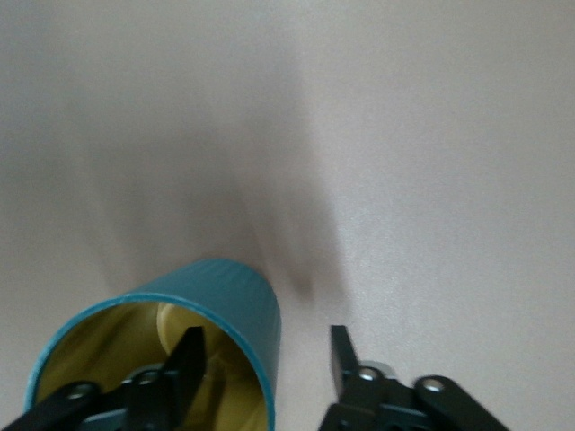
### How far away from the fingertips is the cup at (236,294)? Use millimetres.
32

